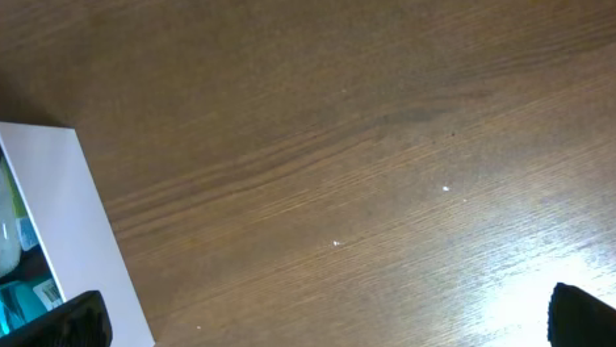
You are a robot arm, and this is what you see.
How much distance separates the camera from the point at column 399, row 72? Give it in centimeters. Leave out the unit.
35.0

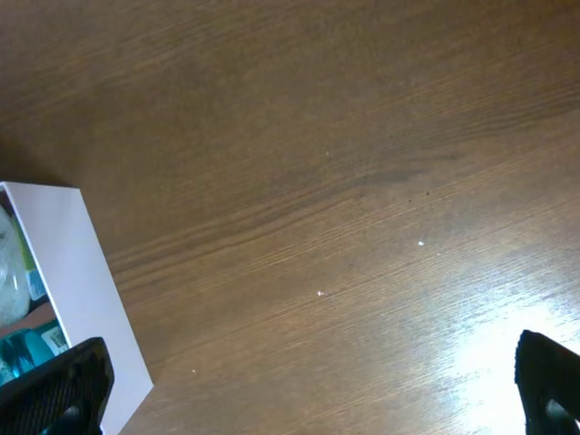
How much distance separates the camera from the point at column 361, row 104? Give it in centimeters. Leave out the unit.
35.1

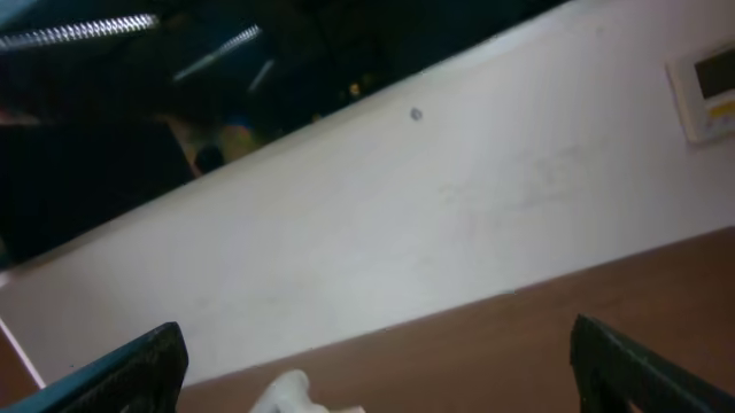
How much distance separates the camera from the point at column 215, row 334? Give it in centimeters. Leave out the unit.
75.5

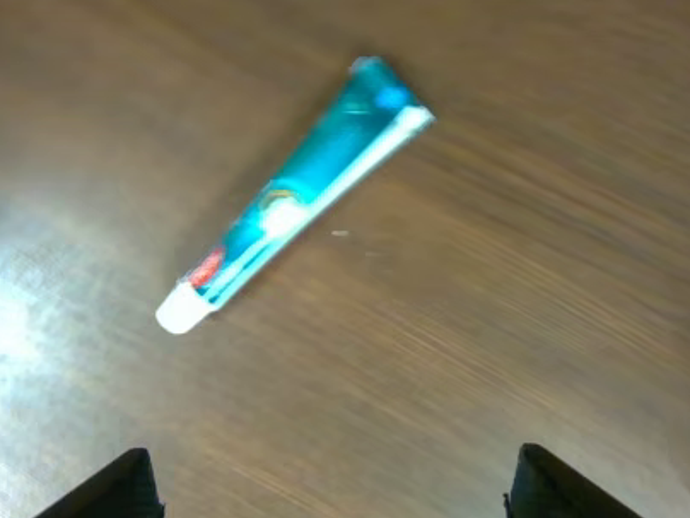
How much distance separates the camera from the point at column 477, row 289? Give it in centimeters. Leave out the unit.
24.6

